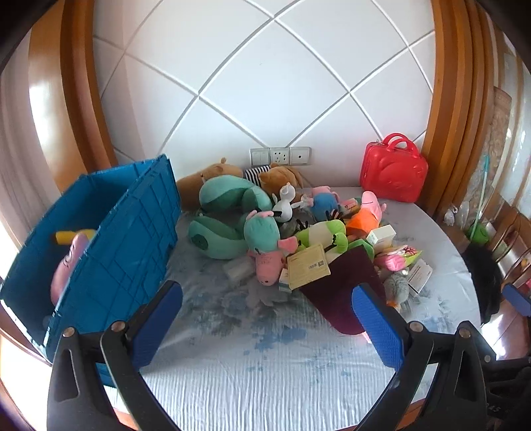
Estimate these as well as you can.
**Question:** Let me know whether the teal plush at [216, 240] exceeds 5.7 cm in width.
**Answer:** yes

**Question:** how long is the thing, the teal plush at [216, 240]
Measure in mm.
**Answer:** Roughly 180 mm at its longest.

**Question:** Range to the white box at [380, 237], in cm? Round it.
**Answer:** The depth is 47 cm.

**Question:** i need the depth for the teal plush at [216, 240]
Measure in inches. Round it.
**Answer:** 22 in, roughly.

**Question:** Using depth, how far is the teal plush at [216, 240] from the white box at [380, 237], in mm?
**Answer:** That's roughly 446 mm.

